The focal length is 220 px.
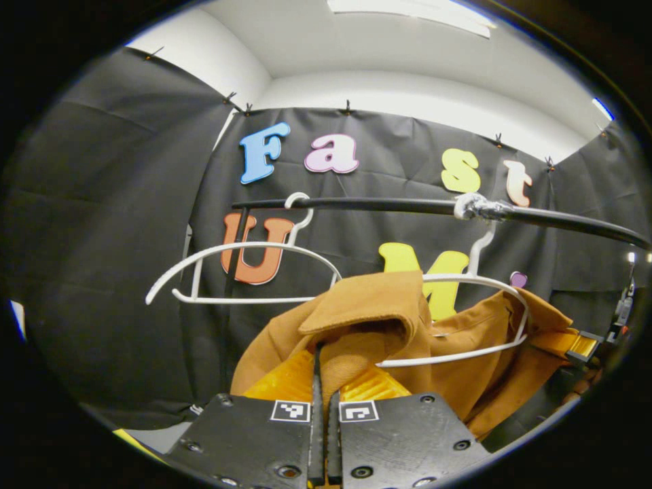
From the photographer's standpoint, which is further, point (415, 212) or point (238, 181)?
point (238, 181)

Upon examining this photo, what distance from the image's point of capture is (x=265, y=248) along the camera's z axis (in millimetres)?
734

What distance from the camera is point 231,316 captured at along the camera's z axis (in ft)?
2.361

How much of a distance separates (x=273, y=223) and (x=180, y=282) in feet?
1.593

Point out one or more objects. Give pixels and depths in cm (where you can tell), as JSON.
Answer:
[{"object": "black rail", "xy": [398, 203], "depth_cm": 20.6}, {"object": "white hanger", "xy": [522, 314]}, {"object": "black upright post", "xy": [232, 272], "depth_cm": 37.8}, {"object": "brown garment", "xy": [384, 305], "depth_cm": 11.4}]

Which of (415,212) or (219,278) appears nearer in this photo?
(415,212)

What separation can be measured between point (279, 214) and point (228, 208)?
0.225 meters

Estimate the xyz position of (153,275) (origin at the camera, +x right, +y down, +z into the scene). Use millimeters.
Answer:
(-641, 127, 603)

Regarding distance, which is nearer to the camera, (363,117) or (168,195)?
(168,195)

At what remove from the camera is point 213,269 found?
0.744 m

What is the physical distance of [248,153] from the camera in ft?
2.677

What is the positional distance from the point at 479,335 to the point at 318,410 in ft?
0.605

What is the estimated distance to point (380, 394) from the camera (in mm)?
75

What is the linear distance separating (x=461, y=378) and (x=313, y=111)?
114.4 cm

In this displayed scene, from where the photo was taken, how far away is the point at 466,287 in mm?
597

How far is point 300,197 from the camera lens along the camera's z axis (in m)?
0.292

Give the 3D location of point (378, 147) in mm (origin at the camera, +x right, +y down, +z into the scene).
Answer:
(208, -442, 760)

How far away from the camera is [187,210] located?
737 mm
